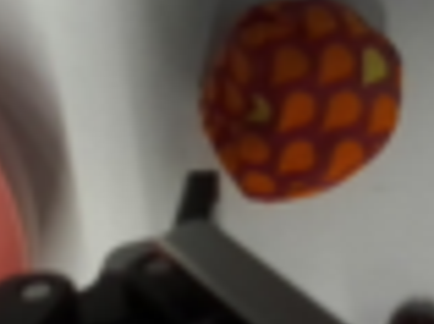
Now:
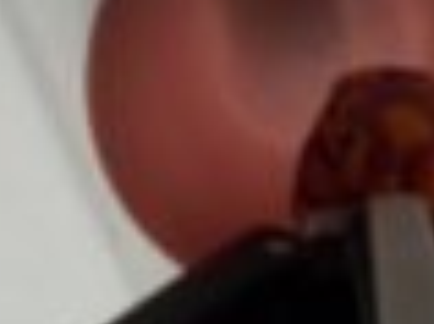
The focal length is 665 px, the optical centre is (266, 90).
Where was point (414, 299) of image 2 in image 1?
on the gripper
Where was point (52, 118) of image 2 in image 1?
out of view
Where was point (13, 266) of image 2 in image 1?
out of view
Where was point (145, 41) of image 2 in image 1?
out of view
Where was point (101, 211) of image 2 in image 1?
out of view
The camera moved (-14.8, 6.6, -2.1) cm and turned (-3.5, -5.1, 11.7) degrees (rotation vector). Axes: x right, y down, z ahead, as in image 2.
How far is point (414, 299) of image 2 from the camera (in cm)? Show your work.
Same point in image 1: it moves with the camera, so can't triangulate
Depth ≈ 8.9 cm
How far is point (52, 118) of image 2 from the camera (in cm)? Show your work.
Same point in image 1: out of view, so can't triangulate
Depth ≈ 29.4 cm
